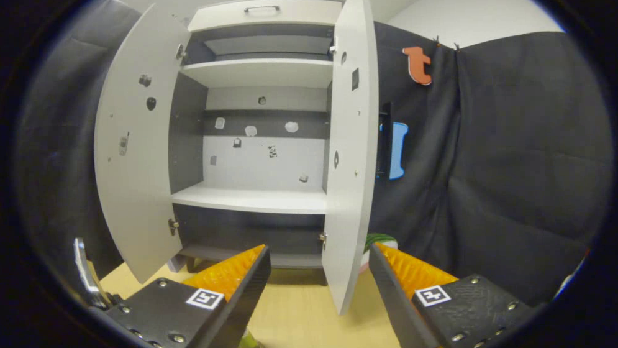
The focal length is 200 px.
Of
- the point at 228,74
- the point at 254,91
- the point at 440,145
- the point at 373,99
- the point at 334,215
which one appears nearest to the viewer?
the point at 373,99

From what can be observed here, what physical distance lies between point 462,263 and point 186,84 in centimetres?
167.8

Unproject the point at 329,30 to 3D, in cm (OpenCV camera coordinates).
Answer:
(6.1, -53.3, 49.4)

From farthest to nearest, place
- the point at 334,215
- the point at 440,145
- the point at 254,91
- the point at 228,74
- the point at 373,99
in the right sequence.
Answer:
the point at 440,145 > the point at 254,91 > the point at 228,74 > the point at 334,215 > the point at 373,99

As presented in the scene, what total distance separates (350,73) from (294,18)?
14.56 inches

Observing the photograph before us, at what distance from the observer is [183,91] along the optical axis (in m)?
0.515

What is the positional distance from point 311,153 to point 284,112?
0.711 feet

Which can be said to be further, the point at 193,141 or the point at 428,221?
the point at 428,221

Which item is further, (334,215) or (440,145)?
(440,145)

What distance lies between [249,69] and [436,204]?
1.248 metres

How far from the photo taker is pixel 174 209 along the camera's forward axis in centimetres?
54.5

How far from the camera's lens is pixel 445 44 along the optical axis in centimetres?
84.0

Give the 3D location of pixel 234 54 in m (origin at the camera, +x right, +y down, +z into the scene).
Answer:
(-0.332, -0.577, 0.675)

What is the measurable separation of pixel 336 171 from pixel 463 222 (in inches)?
39.49

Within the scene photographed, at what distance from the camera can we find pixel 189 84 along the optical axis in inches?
21.27

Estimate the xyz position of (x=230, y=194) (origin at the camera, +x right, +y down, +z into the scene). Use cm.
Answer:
(-27.3, 8.1, 65.0)

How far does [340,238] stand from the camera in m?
0.380

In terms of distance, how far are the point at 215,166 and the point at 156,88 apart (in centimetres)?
46.2

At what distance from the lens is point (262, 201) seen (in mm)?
612

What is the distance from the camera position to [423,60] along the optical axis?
0.841 meters

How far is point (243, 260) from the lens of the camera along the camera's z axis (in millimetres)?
124

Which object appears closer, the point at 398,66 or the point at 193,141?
the point at 193,141

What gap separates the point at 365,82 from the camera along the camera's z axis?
25.6cm
